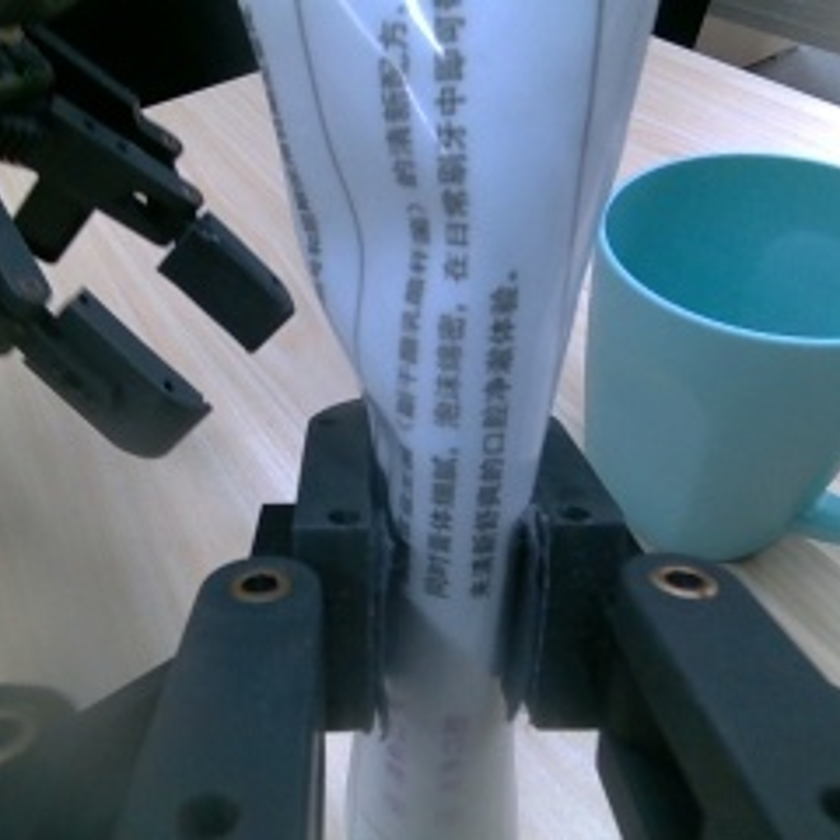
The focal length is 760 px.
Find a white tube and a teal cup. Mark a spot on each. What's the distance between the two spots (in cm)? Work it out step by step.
White tube: at (453, 99), depth ≈ 5.6 cm
Teal cup: at (782, 274), depth ≈ 24.0 cm
Gap in the image plane ≈ 12.8 cm
Depth gap = 24.0 - 5.6 = 18.4 cm
Straight-line distance = √(gap in the image plane² + depth gap²) = √(12.8² + 18.4²) = 22.4 cm
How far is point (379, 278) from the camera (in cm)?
6.8
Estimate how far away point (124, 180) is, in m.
0.219
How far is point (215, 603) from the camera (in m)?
0.068
